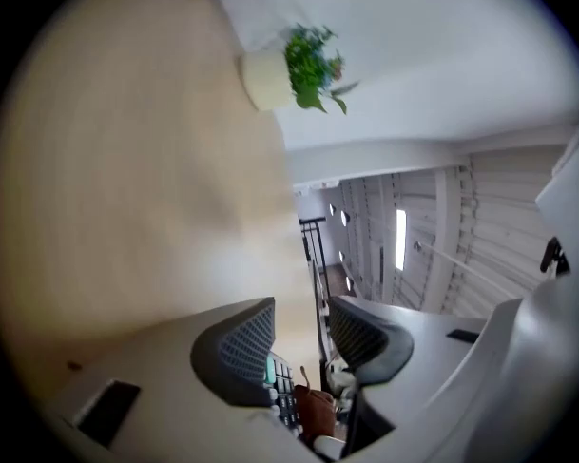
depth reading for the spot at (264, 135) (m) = 0.273
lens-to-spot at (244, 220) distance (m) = 0.146
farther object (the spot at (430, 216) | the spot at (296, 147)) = spot at (430, 216)
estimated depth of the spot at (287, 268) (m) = 0.302
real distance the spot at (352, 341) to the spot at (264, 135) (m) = 0.353
